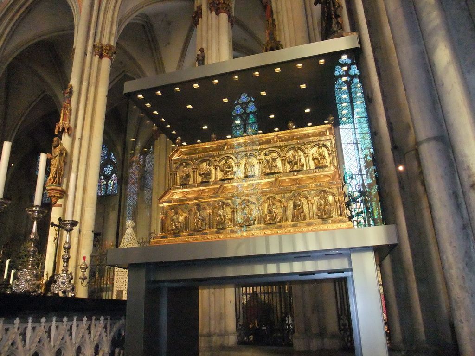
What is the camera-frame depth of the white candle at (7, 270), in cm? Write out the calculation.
Edges: (8, 258), (4, 279)
Real span parallel to the image plane ≈ 23.9 cm
Span in pixels = √((8 − 4)² + (279 − 258)²) = 21 px
Focal length ≈ 360 px
Depth = focal length × real span / span in pixels = 360 × 23.9 / 21 = 409.7 cm
